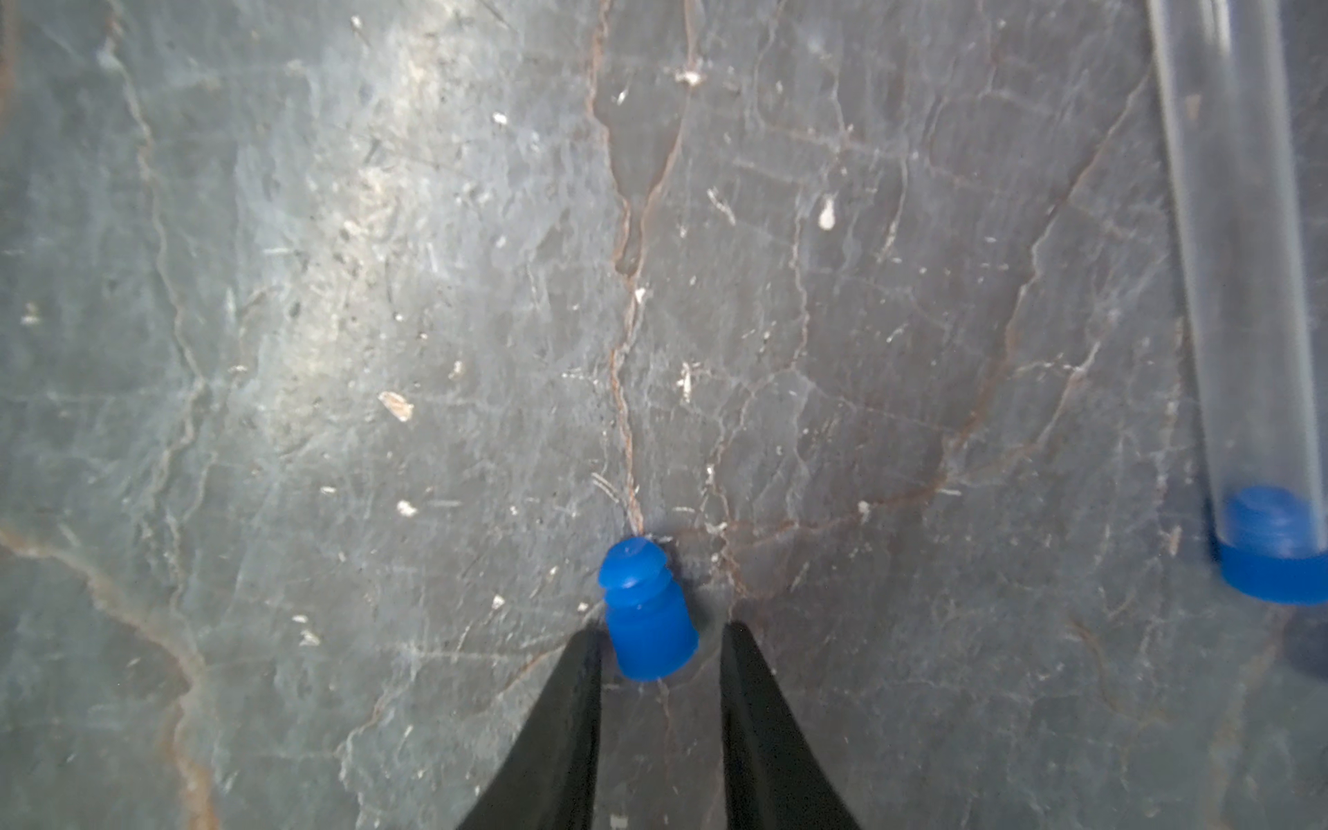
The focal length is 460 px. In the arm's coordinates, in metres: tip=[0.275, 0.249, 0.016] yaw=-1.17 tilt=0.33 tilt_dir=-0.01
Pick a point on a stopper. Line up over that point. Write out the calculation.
Stopper: pixel (644, 611)
Spot straight below the gripper: (656, 666)
Gap right in the image ≈ -0.003 m
Gap up in the image ≈ 0.014 m
Image right, in the arm's axes = (cos(yaw), sin(yaw)) = (cos(-1.17), sin(-1.17)) = (0.390, -0.921)
Image up, in the arm's axes = (-sin(yaw), cos(yaw)) = (0.921, 0.390)
Move = gap right * image right + gap up * image up = -0.003 * (0.390, -0.921) + 0.014 * (0.921, 0.390) = (0.012, 0.008) m
Target = tip + move = (0.275, 0.249) + (0.012, 0.008) = (0.287, 0.257) m
Distance to move = sqrt(0.012^2 + 0.008^2) = 0.014 m
Lined up to begin with (within 0.02 m)? 0.014 < 0.02, so yes
